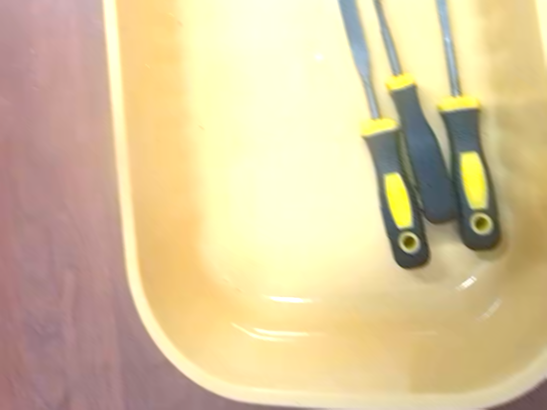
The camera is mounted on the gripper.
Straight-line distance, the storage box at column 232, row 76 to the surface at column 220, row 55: 1.2 centimeters.
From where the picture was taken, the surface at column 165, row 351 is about 22.8 centimeters away.
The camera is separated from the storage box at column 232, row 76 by 27.3 centimeters.
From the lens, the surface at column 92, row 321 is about 30.6 centimeters away.
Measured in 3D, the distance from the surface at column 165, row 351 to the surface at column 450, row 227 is 13.7 centimeters.
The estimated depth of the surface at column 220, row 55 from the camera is 27.3 centimeters.
